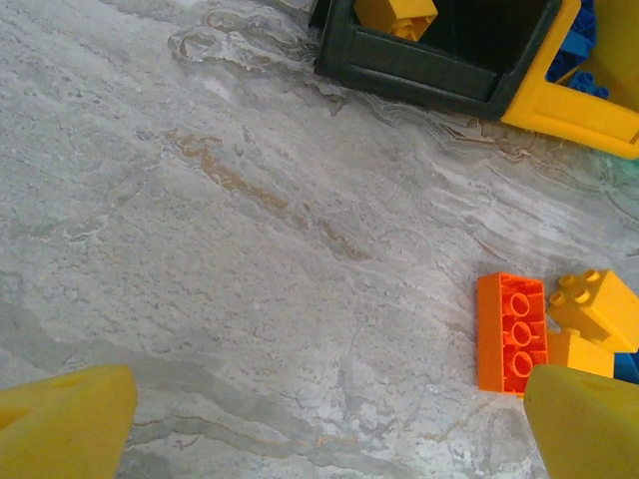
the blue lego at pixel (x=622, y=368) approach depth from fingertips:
11.1 centimetres
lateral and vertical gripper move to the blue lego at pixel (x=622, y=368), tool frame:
right: 17.8 centimetres and down: 10.0 centimetres
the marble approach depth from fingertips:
11.5 centimetres
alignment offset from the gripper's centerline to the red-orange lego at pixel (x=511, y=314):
right: 10.1 centimetres and down: 5.9 centimetres
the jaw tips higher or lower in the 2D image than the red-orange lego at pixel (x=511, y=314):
lower
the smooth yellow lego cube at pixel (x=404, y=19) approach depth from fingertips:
19.7 centimetres
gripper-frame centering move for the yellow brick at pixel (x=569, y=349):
right: 12.9 centimetres and down: 7.0 centimetres
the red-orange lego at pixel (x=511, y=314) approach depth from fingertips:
10.9 centimetres
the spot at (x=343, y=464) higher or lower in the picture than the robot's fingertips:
lower
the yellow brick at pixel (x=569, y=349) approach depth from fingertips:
9.4 centimetres
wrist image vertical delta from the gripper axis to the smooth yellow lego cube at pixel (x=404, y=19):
up: 9.1 centimetres
